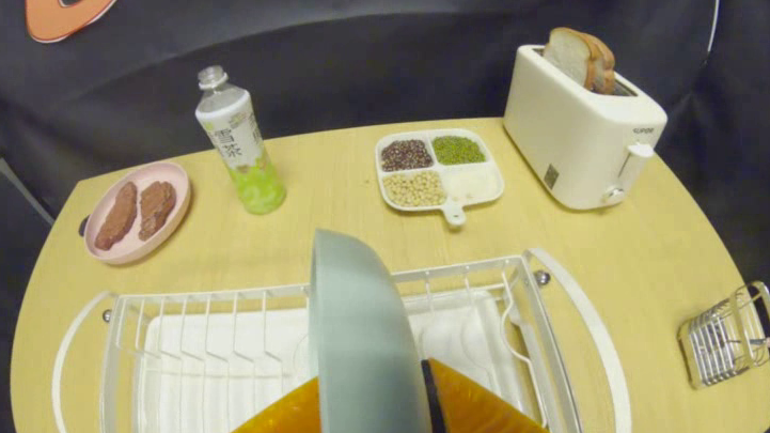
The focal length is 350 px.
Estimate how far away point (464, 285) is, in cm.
35.1
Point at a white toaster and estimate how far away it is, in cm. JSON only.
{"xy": [581, 128], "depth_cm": 32.8}
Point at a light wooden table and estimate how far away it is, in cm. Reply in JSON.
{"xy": [640, 265], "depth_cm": 37.4}
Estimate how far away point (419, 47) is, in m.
0.503
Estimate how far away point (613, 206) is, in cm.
44.8
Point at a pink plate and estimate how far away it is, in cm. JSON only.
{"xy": [138, 212], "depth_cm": 42.6}
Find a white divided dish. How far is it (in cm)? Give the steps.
Position in the image: (439, 171)
Endpoints: (378, 182), (500, 173)
Span in pixels = sqrt((500 - 378)^2 + (182 - 173)^2) = 122 px
True span ≈ 17.4 cm
Depth = focal length * true span / span in pixels = 350 * 17.4 / 122 = 49.9 cm
